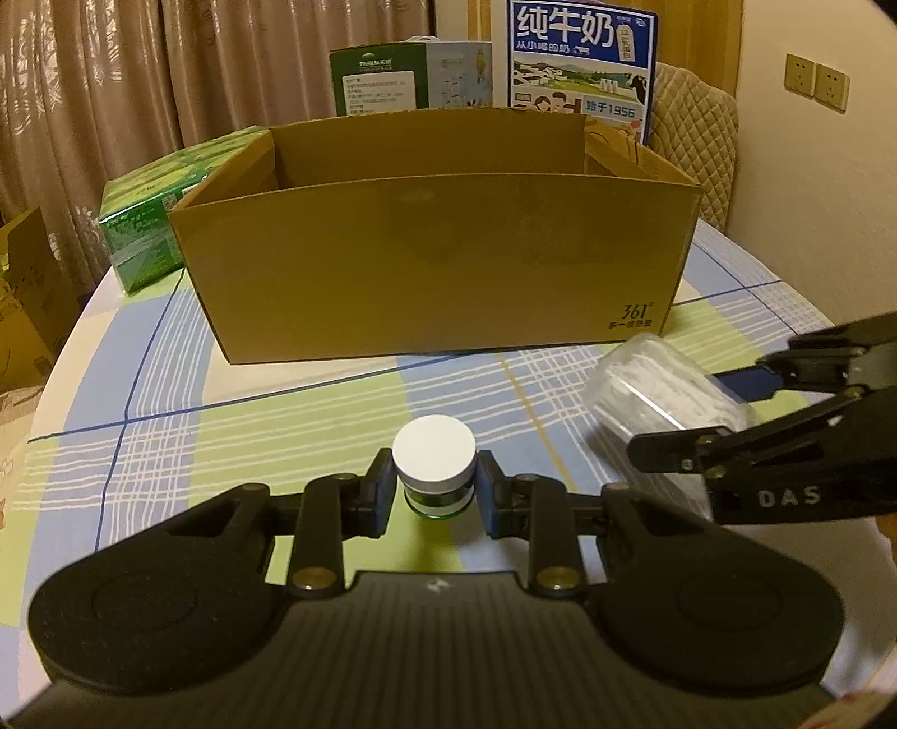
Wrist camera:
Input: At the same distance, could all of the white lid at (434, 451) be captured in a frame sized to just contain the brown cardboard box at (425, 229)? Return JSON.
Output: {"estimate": "yes"}
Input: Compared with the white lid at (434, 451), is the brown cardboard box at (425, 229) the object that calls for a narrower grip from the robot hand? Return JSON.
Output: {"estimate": "no"}
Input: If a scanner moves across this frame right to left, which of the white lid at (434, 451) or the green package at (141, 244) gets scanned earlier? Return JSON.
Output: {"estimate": "the white lid"}
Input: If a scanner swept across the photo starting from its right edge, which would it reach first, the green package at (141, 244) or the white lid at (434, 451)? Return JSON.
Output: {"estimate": "the white lid"}
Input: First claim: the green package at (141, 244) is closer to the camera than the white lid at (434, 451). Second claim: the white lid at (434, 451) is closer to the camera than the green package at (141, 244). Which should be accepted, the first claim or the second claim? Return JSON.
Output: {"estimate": "the second claim"}
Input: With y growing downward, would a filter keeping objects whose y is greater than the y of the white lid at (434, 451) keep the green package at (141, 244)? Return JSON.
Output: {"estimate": "no"}
